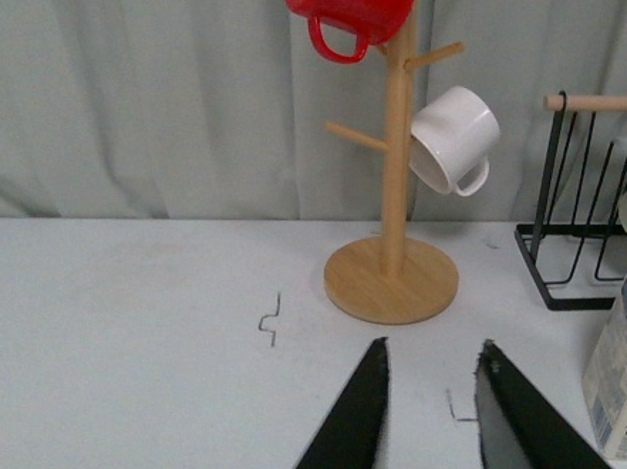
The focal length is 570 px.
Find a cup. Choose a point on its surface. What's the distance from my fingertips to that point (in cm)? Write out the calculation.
Where the fingertips would meet: at (420, 344), depth ≈ 10.2 cm
Cup: at (454, 131), depth ≈ 46.2 cm
Ahead = object depth - fingertip depth = 46.2 - 10.2 = 36.0 cm
Right of the fingertips ≈ 5.9 cm
Down from the fingertips ≈ -9.7 cm
Straight-line distance = √(ahead² + right² + down²) = √(36.0² + 5.9² + (-9.7)²) = 37.7 cm
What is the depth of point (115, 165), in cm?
58.1
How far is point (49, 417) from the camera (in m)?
0.40
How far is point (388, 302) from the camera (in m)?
0.50
